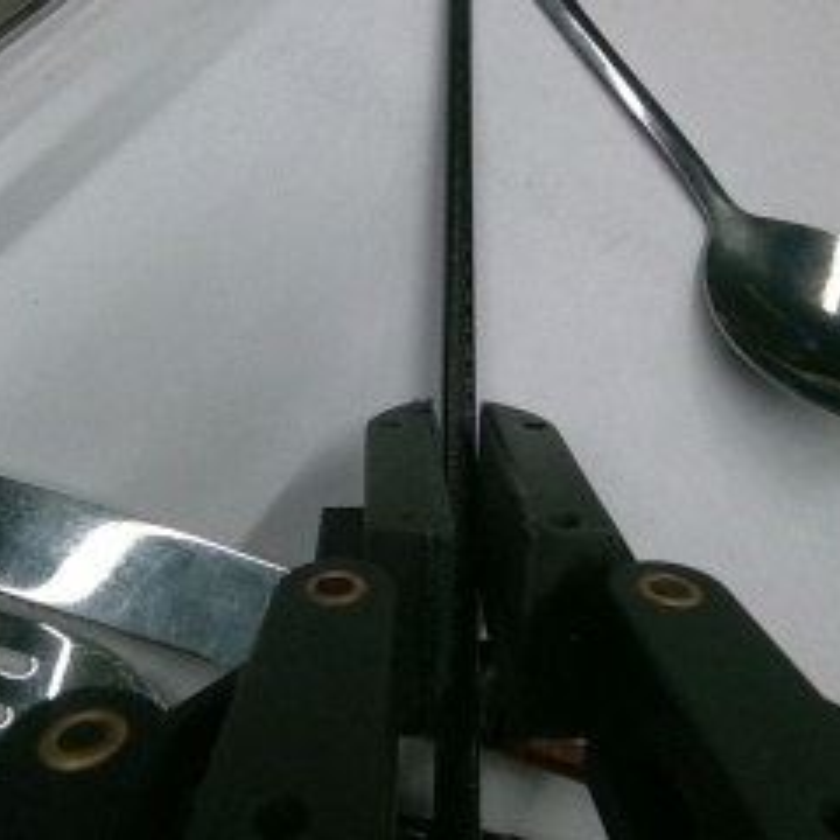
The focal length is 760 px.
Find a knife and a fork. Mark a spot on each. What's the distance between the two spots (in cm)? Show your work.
Knife: pixel (96, 565), depth ~ 10.5 cm
Fork: pixel (64, 663), depth ~ 10.1 cm
Difference in the image plane ~ 1.2 cm
Depth difference = 10.5 - 10.1 = 0.4 cm
Straight-line distance = sqrt(difference in the image plane**2 + depth difference**2) = sqrt(1.2**2 + 0.4**2) = 1.3 cm
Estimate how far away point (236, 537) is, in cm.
11.2
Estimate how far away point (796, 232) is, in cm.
13.1
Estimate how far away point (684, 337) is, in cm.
12.9
